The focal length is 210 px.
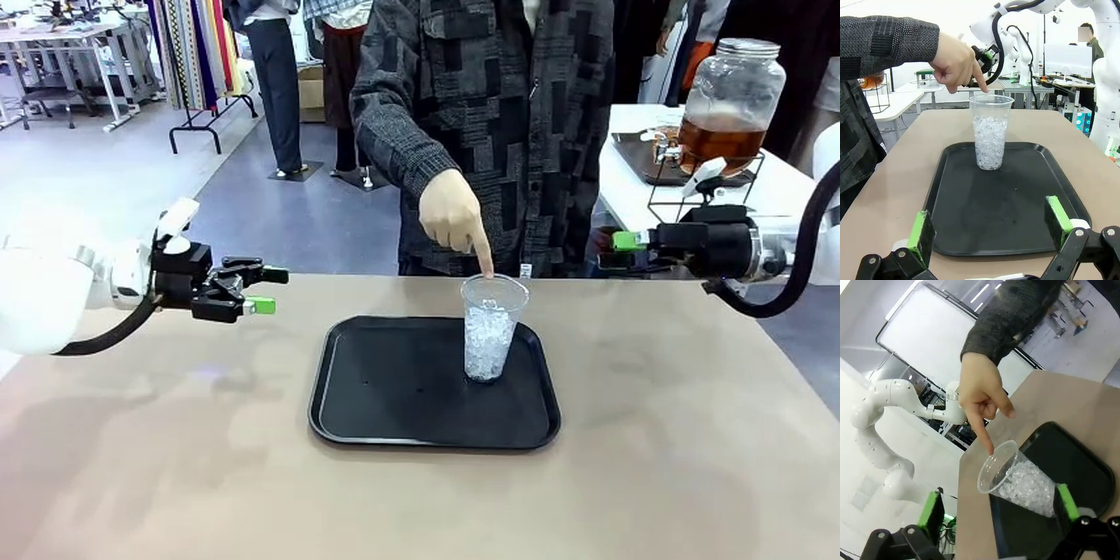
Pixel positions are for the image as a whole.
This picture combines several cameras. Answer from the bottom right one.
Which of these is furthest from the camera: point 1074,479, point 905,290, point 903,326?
point 905,290

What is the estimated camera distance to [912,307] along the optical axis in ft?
7.117

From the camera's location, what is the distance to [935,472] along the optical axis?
1.910m

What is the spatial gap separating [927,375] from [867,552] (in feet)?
7.754

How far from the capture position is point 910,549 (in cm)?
9.3

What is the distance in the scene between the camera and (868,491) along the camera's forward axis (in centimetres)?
200.4

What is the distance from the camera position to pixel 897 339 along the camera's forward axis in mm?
2223

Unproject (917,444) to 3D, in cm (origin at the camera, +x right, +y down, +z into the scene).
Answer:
(-57.6, 22.6, 185.1)

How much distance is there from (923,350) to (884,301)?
1258mm

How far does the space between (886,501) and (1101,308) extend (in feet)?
14.788

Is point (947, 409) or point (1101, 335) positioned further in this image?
point (1101, 335)

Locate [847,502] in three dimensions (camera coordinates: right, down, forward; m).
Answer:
(-1.579, 0.962, 2.001)

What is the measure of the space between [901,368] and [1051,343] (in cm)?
389.3

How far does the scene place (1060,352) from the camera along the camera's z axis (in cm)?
341.9

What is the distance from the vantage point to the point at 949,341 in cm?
224.7

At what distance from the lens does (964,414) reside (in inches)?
32.71

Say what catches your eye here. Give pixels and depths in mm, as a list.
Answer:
- cup (1015, 479): 284 mm

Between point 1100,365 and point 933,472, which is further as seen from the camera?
point 1100,365
